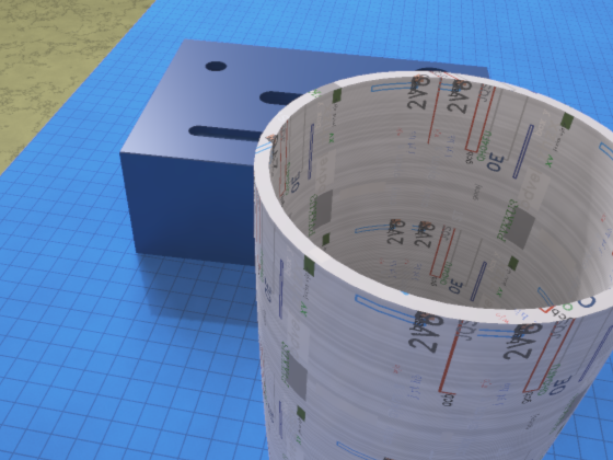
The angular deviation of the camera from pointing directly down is 49°.
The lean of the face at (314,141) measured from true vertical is 0°.
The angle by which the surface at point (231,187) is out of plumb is 0°.
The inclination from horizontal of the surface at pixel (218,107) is 0°.
